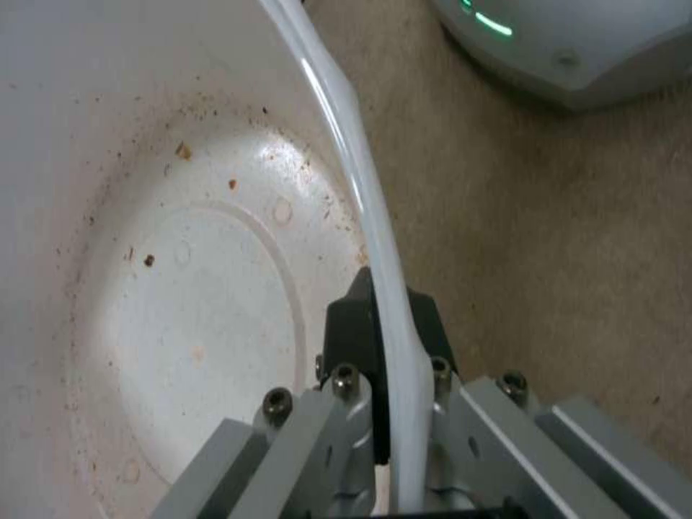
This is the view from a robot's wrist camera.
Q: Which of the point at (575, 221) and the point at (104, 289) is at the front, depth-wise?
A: The point at (104, 289)
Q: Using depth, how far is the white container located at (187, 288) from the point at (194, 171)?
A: 1.9 inches
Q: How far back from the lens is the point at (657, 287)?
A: 21.7 inches
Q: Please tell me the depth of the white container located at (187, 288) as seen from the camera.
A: 7.6 inches
